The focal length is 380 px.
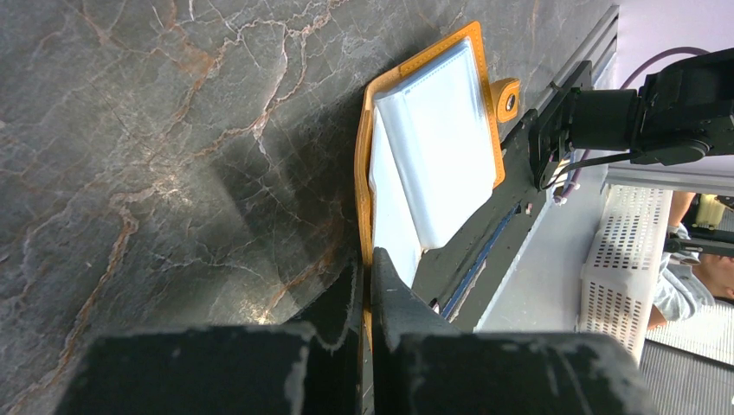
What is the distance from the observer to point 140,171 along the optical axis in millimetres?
104

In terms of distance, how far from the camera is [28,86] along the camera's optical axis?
8.4 centimetres

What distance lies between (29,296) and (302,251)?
0.278 feet

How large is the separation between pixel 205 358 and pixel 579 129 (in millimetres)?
428

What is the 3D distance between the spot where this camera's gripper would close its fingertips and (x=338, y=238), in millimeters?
25

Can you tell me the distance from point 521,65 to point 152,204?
11.66 inches

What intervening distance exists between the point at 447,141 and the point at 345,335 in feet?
0.46

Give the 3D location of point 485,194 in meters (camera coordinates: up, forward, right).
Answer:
(0.009, 0.231, 0.069)

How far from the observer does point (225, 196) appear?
125 millimetres

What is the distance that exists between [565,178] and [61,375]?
46.8cm

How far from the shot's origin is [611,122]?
36.2cm

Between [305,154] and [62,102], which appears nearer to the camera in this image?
[62,102]

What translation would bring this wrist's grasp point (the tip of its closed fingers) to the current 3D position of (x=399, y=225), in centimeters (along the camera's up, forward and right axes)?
(1.0, 3.9, 1.5)

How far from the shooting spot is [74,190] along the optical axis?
9.3cm

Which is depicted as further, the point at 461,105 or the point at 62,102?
the point at 461,105

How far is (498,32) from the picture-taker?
264mm

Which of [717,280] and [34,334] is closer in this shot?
[34,334]

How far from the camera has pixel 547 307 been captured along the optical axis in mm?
505

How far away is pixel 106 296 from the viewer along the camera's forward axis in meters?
0.10

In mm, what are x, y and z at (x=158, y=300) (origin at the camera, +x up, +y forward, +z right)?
(-28, 113, -65)

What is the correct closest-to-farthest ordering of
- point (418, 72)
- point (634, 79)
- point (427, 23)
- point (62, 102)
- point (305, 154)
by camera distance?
point (62, 102) < point (305, 154) < point (418, 72) < point (427, 23) < point (634, 79)

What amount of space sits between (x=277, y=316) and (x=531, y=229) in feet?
1.03

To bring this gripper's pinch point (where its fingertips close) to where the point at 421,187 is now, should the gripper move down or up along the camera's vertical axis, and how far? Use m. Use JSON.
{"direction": "up", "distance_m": 0.029}

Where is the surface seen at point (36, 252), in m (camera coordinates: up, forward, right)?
(-0.011, 0.089, -0.081)

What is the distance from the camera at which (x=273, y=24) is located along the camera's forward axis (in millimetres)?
128

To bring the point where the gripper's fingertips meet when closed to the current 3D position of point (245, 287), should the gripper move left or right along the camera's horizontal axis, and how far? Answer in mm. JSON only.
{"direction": "left", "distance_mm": 45}

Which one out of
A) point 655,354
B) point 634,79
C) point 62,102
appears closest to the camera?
point 62,102
